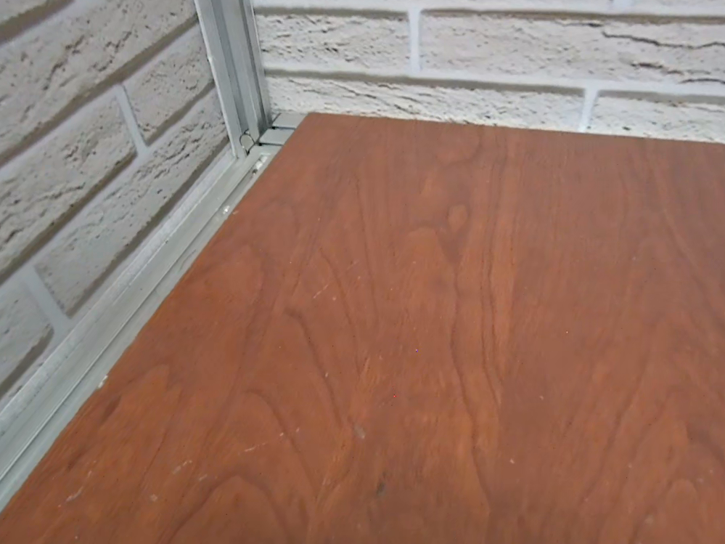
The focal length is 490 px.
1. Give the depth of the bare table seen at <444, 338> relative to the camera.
24.3 cm
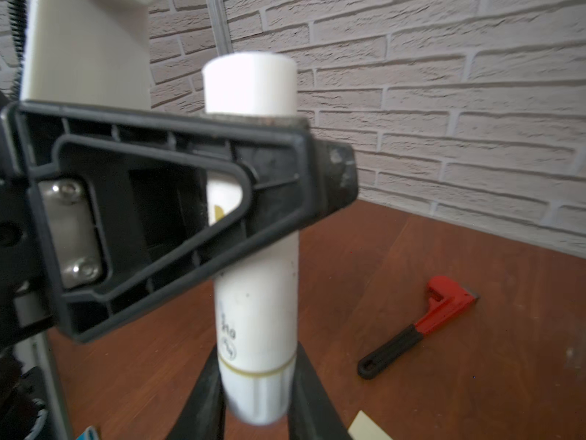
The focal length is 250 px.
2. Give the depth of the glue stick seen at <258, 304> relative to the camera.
6.3 cm
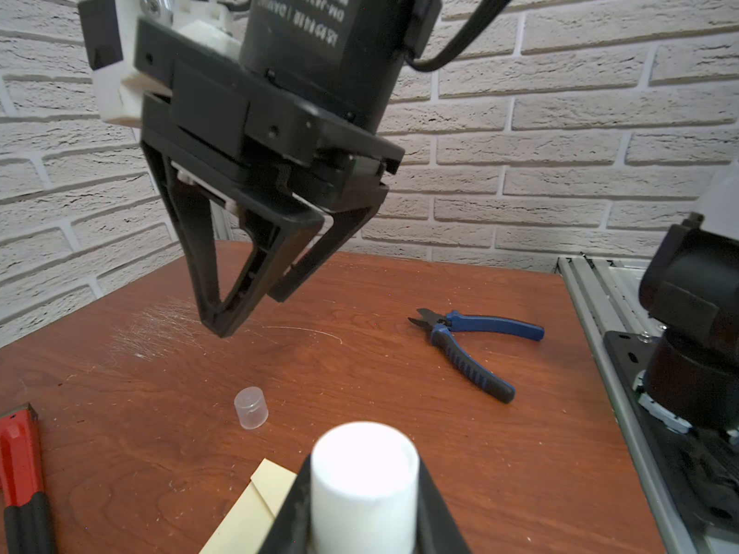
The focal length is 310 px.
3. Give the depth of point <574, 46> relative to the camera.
43.4 cm
